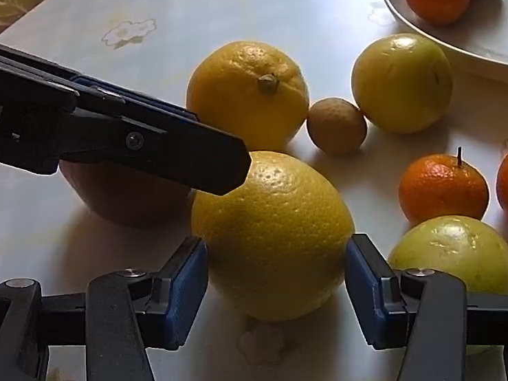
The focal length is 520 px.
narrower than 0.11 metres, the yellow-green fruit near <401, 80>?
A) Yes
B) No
A) Yes
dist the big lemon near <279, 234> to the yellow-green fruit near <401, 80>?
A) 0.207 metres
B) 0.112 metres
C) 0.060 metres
B) 0.112 metres
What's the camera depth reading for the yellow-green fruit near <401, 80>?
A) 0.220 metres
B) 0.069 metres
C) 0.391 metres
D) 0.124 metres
A) 0.220 metres
